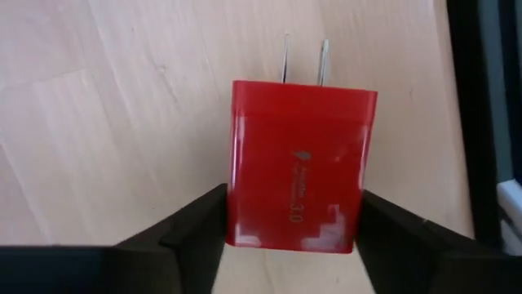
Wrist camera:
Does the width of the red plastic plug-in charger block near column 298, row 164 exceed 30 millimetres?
Yes
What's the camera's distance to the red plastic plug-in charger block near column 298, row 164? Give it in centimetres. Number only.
8.5
